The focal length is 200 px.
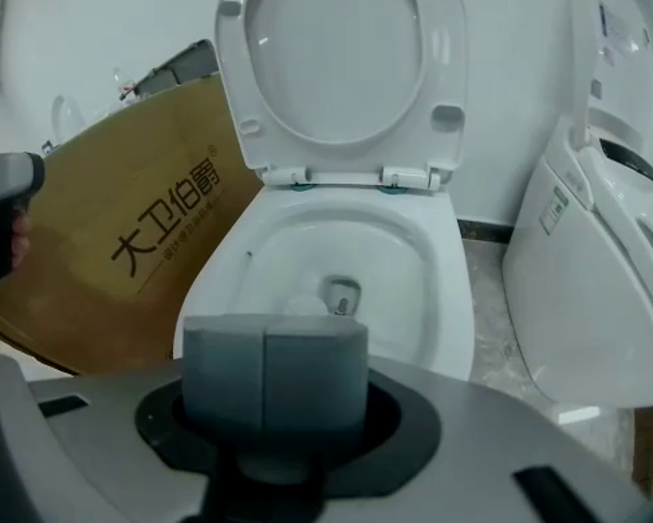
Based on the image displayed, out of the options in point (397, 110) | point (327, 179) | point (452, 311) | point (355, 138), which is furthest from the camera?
point (327, 179)

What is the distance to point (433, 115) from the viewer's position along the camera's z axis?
22.1 cm

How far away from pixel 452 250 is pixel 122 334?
582mm

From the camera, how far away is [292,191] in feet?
1.212

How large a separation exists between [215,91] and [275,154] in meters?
0.339

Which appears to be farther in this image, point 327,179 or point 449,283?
point 327,179

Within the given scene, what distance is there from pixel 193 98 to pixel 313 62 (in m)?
0.339

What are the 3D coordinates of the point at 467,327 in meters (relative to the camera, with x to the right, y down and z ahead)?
(0.144, 0.067, 0.187)

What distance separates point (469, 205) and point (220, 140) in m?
0.814

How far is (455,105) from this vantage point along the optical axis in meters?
0.200

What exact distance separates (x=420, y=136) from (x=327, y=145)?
0.135m

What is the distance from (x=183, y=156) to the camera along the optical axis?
35.5 cm

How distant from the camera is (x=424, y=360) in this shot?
0.197 meters

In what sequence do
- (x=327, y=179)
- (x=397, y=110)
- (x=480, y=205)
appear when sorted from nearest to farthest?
(x=397, y=110) → (x=327, y=179) → (x=480, y=205)

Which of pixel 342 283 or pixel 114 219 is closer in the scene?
pixel 114 219

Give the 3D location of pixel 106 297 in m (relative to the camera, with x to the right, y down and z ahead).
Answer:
(-0.392, 0.073, 0.238)

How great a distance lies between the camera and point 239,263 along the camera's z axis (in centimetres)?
31.7

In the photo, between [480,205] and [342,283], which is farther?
[480,205]

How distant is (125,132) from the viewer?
21.5 centimetres

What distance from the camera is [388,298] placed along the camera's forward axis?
369 mm

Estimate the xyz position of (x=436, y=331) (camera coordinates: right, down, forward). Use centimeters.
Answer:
(11.4, 7.2, 19.6)

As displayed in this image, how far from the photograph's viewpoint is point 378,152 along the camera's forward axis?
282mm

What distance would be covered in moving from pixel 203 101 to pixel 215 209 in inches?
11.49
